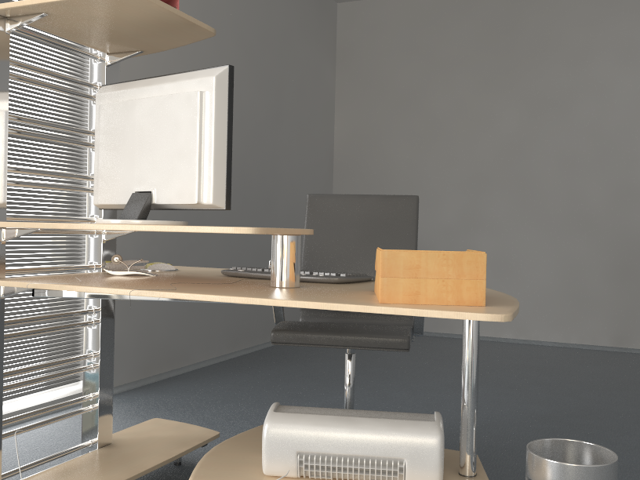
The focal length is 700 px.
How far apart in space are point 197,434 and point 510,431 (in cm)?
146

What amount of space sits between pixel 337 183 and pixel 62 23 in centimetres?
452

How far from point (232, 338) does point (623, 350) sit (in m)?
3.04

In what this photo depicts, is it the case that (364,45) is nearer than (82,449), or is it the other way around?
(82,449)

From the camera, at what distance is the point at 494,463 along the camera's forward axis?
2.71 m

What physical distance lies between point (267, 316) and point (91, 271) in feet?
9.85

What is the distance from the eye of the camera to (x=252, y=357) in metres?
4.82

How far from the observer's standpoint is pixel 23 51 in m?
3.16

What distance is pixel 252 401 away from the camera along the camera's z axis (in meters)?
3.59

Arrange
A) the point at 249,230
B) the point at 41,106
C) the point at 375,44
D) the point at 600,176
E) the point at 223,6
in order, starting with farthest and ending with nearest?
the point at 375,44 → the point at 600,176 → the point at 223,6 → the point at 41,106 → the point at 249,230

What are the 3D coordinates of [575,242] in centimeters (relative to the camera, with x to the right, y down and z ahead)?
(205, 2, 559)

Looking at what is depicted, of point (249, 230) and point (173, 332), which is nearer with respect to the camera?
point (249, 230)

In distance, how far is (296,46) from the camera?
5638mm

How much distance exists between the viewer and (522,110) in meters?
5.75

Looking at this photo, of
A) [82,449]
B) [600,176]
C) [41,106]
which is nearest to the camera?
[82,449]

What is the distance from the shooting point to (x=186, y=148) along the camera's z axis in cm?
181

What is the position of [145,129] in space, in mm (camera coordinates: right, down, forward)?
(-478, -302, 1904)

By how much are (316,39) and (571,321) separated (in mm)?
3167

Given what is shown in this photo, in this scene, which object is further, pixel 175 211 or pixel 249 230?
pixel 175 211

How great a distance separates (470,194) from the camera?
592 cm

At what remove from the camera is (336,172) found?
6.41m

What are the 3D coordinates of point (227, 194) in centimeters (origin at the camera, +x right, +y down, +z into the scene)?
(-24, -12, 180)

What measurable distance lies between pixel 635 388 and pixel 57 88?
358cm
